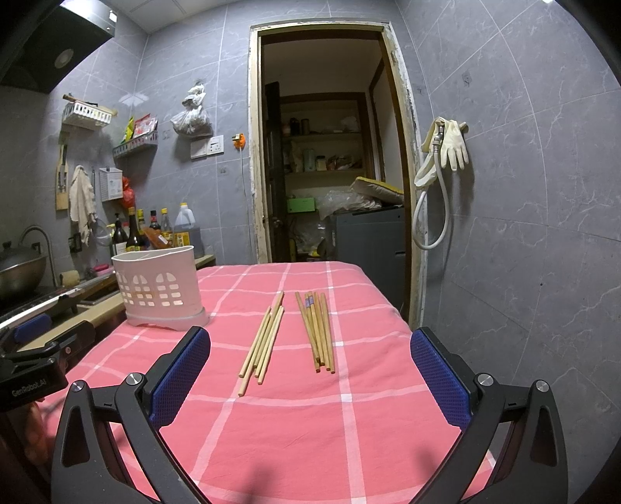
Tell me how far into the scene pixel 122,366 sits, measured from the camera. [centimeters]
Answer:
Its depth is about 21.8 cm.
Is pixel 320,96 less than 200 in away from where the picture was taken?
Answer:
Yes.
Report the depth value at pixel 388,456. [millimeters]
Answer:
It's about 118 mm away.
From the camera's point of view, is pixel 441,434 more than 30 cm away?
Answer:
No.
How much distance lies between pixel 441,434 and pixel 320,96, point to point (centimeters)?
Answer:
It's about 256.0 cm.
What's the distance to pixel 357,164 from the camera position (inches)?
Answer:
Around 86.0 in.
